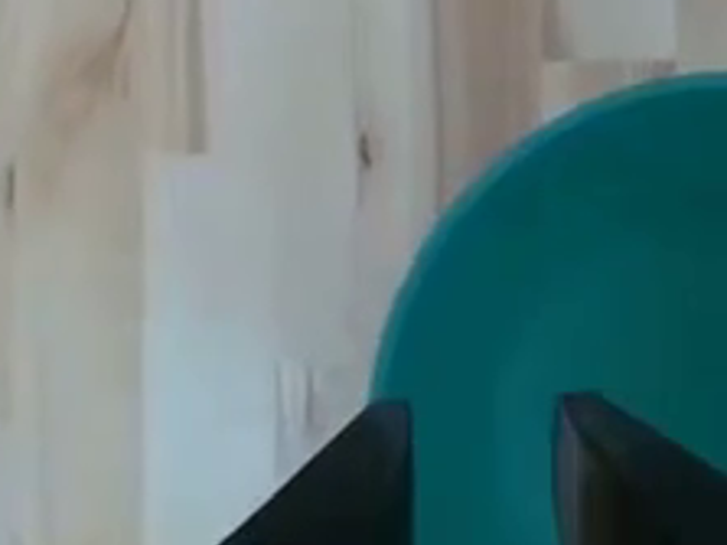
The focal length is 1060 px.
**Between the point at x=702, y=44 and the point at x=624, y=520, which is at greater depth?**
The point at x=702, y=44.

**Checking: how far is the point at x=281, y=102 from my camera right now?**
34.8 cm.

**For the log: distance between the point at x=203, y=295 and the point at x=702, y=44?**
18.1 cm.

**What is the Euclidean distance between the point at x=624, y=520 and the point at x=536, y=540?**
19.6 cm.

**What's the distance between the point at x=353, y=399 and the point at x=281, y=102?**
10.0 cm.

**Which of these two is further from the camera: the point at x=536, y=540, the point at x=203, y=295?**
The point at x=203, y=295.

